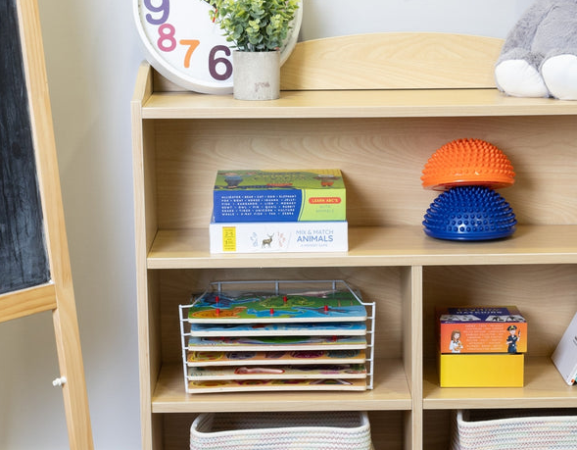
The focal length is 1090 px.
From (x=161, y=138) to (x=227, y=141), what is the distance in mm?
135

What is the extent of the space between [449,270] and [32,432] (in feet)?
3.13

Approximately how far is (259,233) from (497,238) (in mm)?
454

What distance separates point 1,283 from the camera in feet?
6.14

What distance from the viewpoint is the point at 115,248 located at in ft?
7.55

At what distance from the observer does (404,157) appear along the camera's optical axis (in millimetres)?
2215

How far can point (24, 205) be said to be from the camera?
1903 millimetres

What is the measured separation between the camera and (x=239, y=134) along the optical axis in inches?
87.1

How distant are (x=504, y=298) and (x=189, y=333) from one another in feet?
2.20

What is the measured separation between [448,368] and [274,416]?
0.41m

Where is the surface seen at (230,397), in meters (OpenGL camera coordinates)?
(-0.11, -0.33, -2.08)

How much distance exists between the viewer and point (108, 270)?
7.58 ft

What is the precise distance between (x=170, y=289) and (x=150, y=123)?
1.21 feet

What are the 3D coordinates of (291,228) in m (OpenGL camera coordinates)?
(0.01, -0.01, -2.01)

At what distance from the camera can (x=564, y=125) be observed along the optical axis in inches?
86.7

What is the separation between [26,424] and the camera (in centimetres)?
237

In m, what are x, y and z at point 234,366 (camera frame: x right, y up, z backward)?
(-0.10, -0.27, -2.10)

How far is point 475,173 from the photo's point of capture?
2.03 meters
